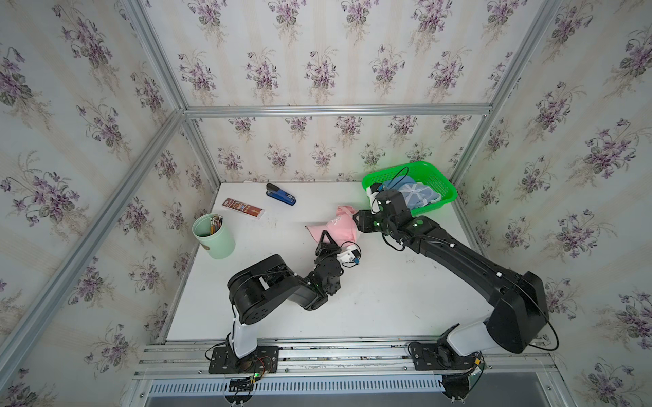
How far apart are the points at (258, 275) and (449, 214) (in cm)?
90.6
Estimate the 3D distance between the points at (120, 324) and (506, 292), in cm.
93.4
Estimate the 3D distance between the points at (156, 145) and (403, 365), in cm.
101.9
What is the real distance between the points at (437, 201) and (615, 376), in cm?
66.3
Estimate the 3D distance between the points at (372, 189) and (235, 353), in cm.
56.2
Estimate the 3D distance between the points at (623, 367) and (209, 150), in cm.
148.9
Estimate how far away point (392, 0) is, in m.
0.74
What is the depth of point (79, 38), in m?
0.58
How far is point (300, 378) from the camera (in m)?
0.72
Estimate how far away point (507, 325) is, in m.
0.43
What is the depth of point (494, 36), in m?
0.81
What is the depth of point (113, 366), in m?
0.66
